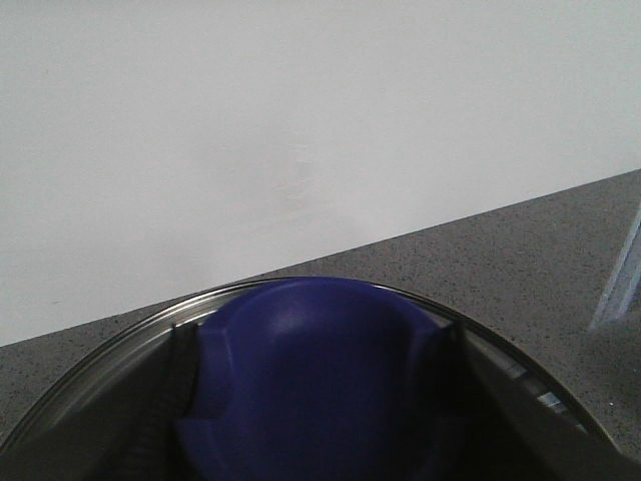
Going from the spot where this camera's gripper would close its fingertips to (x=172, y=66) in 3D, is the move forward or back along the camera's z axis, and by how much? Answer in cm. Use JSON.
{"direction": "forward", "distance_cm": 20.4}

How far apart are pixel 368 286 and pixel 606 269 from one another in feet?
1.33

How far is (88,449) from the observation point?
73mm

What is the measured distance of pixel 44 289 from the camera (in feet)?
1.17

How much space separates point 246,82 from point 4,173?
0.16 m

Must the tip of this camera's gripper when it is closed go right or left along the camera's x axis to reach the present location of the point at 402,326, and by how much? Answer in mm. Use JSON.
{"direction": "right", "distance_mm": 19}

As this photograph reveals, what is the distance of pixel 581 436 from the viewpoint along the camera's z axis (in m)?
0.07

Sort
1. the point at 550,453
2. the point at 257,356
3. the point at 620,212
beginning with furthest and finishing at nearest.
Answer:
the point at 620,212, the point at 257,356, the point at 550,453

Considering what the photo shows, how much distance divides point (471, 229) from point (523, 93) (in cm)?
13.5

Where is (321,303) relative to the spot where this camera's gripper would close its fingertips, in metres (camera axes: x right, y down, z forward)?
(0.000, -0.013, 0.003)

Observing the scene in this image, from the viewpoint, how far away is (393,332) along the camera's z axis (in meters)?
0.11

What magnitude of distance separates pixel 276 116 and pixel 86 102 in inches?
5.01

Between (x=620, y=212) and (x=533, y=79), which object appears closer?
(x=533, y=79)

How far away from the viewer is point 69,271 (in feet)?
1.18

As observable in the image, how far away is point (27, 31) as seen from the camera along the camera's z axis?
10.96 inches

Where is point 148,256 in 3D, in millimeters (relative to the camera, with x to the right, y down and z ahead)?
(-133, 27, 381)

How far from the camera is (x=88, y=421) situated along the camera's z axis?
0.246ft

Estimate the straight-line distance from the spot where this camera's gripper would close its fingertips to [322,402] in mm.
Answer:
10

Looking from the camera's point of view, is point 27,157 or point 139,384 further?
point 27,157

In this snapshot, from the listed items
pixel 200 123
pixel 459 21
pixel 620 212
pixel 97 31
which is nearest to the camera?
pixel 97 31

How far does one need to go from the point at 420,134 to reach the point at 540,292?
0.17 metres

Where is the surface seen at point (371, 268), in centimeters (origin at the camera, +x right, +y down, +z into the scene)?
(4.4, 4.2, 43.5)

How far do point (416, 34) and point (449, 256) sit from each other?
0.635 feet

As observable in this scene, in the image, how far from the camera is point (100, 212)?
347mm

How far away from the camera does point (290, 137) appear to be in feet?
1.25

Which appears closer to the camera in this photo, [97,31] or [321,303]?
[321,303]

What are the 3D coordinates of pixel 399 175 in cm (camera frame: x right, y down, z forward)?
(7.0, -4.0, 44.4)
